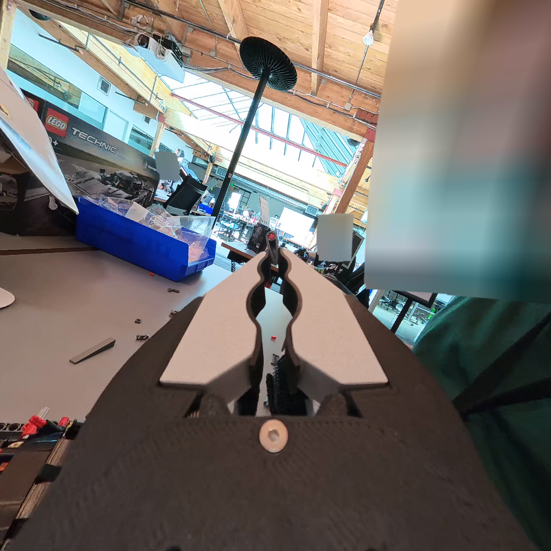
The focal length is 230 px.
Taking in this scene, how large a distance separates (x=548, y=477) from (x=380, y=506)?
0.783 feet

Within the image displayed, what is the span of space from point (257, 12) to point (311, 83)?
45.61 inches

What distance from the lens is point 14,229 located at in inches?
17.80

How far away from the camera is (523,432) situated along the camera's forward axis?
0.189 metres

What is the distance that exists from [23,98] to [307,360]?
601 millimetres

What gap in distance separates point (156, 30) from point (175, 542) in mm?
5757

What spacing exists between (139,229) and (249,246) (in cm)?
174.3

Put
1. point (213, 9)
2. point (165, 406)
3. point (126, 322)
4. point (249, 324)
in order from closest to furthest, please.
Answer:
point (165, 406) → point (249, 324) → point (126, 322) → point (213, 9)

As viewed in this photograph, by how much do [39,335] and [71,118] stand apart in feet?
1.468

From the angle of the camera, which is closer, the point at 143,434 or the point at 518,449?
the point at 143,434

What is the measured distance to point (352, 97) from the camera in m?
3.809

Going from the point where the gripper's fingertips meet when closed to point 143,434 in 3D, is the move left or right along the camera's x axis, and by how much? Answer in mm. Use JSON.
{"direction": "left", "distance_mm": 30}

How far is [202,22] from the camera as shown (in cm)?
370.5

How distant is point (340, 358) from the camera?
0.229ft

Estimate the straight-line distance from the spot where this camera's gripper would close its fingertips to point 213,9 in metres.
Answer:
5.099

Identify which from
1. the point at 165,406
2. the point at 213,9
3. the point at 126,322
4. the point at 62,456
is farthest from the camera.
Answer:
the point at 213,9

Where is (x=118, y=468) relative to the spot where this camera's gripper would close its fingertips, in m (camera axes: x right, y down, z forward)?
(-0.030, 0.053, -0.107)

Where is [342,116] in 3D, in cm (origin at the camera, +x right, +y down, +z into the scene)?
(113.4, -270.4, 392.8)

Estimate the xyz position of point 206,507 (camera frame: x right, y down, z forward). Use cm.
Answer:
(-1.2, 4.0, 4.0)

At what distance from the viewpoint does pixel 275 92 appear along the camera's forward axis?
13.035 feet

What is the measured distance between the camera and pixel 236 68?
155.05 inches

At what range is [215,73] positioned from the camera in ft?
13.245

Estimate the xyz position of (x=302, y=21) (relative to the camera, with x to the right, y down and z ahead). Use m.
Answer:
(0.343, -3.213, 2.923)

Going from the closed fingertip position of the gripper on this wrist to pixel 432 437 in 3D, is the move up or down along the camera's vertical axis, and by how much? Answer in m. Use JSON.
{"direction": "down", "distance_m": 0.052}

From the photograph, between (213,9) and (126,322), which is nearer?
(126,322)

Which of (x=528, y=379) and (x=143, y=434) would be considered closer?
(x=143, y=434)

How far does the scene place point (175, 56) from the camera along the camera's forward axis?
12.109ft
